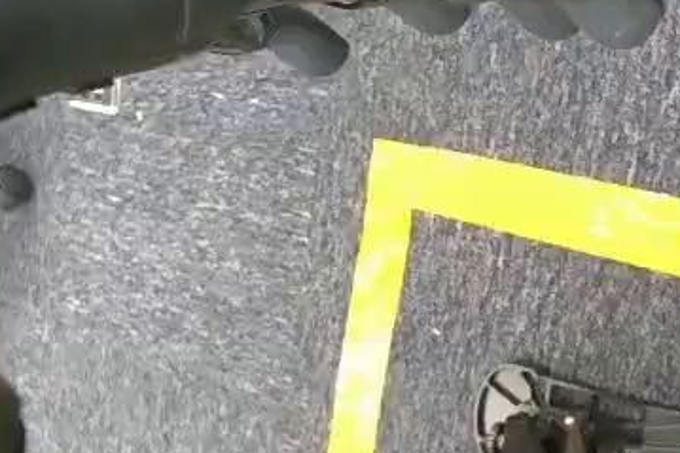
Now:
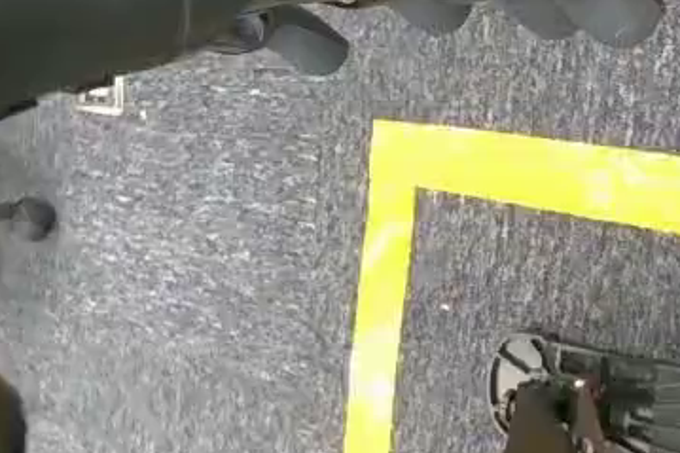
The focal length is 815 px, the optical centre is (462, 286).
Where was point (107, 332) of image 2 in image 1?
[89, 332]
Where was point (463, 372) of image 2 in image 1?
[450, 398]
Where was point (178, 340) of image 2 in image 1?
[162, 345]
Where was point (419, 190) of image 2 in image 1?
[416, 212]
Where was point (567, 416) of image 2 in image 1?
[554, 452]
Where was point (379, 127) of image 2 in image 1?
[379, 147]
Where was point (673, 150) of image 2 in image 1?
[675, 192]
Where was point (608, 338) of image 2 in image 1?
[599, 374]
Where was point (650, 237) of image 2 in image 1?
[648, 277]
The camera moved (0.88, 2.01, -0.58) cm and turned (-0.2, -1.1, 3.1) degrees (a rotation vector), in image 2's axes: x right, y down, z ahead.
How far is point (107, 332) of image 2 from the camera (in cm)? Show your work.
Match in image 1: (89, 332)
Lens distortion: small
Corrected for the turn = (89, 332) rotated by (0.2, 1.1, -3.1) degrees = (111, 348)
Disparity in y = 348 − 332 = 16 px
Pixels from centre = 348 − 286 = 62 px
Depth = (focal length × move down − pixels from centre × move ahead) ÷ disparity = (815 × 2.01 − 62 × (-0.58)) ÷ 16 = (1638.15 − (-35.96)) ÷ 16 = 1674.11 ÷ 16 = 104.6 cm
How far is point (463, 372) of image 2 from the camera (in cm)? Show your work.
Match in image 1: (450, 398)
Lens distortion: small
Corrected for the turn = (450, 398) rotated by (0.2, 1.1, -3.1) degrees = (472, 395)
Disparity in y = 395 − 372 = 23 px
Pixels from centre = 395 − 286 = 109 px
Depth = (focal length × move down − pixels from centre × move ahead) ÷ disparity = (815 × 2.01 − 109 × (-0.58)) ÷ 23 = (1638.15 − (-63.22)) ÷ 23 = 1701.37 ÷ 23 = 74.0 cm
